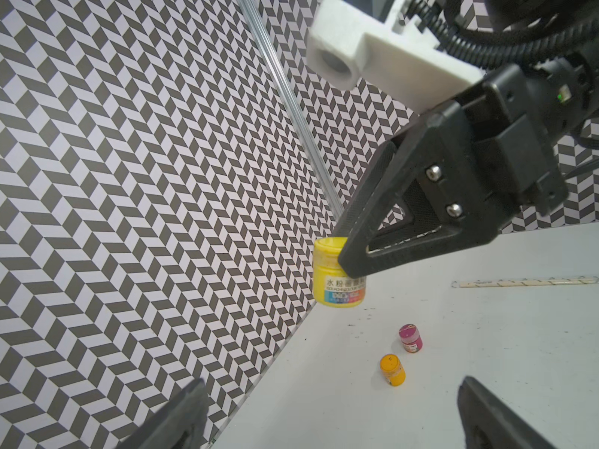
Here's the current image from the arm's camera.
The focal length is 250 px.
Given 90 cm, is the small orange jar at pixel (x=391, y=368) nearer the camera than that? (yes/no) yes
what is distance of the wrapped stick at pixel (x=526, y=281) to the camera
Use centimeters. 41.0 cm
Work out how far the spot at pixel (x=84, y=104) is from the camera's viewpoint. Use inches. 17.6 in
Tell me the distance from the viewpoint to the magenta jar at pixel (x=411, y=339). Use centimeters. 40.1 cm
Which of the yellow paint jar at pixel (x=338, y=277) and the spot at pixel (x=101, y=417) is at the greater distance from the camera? the spot at pixel (x=101, y=417)
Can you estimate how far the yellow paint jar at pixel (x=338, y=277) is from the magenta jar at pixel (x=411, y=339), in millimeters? 343 mm
